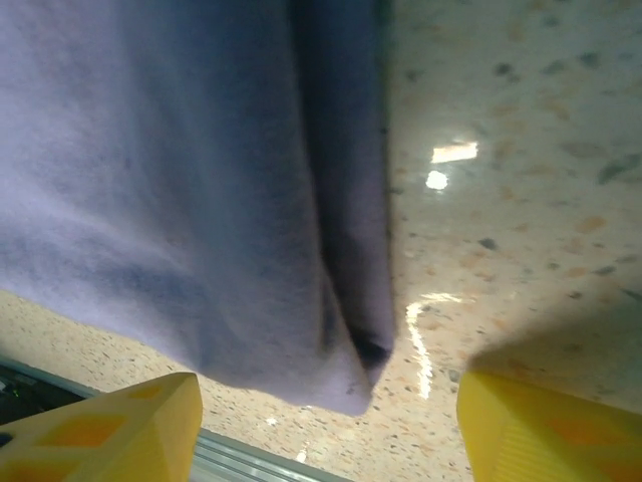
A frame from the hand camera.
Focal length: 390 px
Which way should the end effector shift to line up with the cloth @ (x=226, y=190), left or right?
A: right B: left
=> B
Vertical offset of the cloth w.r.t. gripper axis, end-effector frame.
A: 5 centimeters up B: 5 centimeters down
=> A
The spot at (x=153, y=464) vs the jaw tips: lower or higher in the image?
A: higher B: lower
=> B
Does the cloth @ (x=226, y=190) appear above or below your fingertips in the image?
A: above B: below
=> A
